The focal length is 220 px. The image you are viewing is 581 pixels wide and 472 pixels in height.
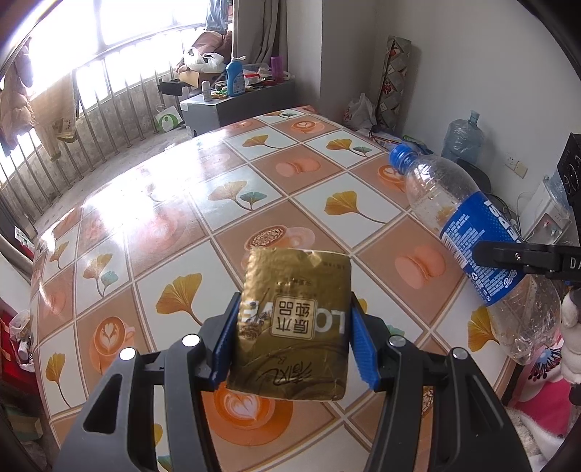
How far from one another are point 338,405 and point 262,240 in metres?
0.16

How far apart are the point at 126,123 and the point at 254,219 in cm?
218.3

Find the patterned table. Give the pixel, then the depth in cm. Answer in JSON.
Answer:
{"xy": [204, 204], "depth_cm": 25.0}

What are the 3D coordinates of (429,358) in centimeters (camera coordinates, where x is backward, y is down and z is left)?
(-6.8, 4.5, -5.5)

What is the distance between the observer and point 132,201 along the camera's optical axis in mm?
266

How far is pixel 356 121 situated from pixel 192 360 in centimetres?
153.2

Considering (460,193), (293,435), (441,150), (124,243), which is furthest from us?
(441,150)

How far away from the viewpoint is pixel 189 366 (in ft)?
0.20

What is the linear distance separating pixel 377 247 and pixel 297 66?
137.6cm

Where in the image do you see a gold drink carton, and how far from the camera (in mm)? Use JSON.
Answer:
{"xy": [293, 322], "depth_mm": 93}

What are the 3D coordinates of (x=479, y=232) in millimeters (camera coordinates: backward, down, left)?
(-122, -9, -140)

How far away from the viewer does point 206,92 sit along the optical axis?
79.6cm

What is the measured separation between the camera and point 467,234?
0.428 ft

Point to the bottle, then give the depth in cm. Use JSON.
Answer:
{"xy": [472, 240], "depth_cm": 12.7}

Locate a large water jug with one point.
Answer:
(464,137)

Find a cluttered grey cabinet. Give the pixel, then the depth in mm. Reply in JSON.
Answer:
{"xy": [236, 98], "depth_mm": 824}

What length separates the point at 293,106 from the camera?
1.14m

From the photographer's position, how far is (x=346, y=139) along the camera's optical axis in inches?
13.35

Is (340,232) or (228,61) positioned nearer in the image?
(340,232)

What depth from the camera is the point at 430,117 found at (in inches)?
44.74

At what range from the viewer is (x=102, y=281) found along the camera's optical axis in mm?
182

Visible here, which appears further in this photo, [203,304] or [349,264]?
[203,304]
